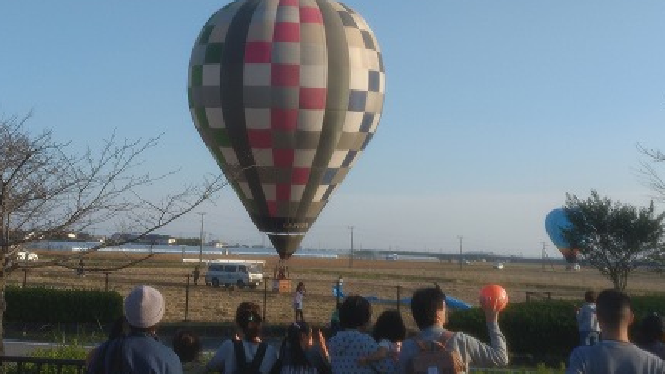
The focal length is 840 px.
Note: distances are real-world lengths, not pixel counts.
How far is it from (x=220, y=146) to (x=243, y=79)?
230 cm

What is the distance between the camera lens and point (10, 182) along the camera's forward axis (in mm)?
8865

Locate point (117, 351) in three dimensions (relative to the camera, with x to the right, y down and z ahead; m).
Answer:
(-1.07, 0.82, 4.16)

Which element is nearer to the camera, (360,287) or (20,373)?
(20,373)

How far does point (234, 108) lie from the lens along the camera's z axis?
1006 inches

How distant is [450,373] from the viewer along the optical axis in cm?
442

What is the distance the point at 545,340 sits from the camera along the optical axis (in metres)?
18.7

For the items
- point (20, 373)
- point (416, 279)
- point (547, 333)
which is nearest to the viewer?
point (20, 373)

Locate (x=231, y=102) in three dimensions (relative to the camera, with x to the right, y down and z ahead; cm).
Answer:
(-312, -262, 2564)

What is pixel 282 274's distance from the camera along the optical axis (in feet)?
116

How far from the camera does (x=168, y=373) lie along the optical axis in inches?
164

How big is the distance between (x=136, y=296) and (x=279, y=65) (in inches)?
848

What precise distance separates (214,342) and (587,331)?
898 centimetres

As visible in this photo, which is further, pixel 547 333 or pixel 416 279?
pixel 416 279

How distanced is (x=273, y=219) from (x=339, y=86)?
4.95 metres

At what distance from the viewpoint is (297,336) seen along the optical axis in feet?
17.0

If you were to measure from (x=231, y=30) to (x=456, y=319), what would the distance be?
12053 millimetres

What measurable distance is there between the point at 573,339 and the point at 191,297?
56.4 feet

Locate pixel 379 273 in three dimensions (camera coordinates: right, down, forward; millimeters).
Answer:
(3849, 7083, 69309)

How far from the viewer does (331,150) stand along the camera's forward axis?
86.8 ft

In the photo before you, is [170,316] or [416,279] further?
[416,279]

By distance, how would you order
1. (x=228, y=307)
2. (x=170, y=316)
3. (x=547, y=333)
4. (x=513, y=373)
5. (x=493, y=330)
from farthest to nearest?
(x=228, y=307) > (x=170, y=316) > (x=547, y=333) > (x=513, y=373) > (x=493, y=330)

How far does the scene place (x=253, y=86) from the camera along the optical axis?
25.5 meters
